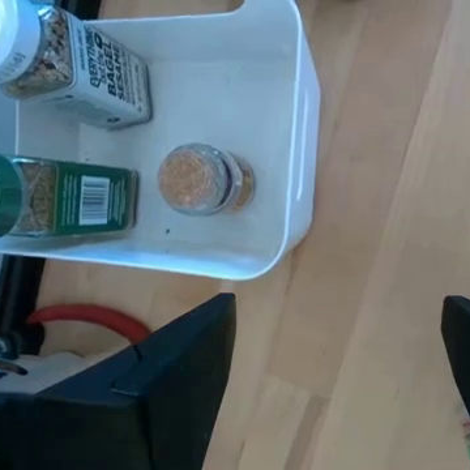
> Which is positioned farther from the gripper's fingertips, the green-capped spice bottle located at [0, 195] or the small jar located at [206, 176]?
the green-capped spice bottle
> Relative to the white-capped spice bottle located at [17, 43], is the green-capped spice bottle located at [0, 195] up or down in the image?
down
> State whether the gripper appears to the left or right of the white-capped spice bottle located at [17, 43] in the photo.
right
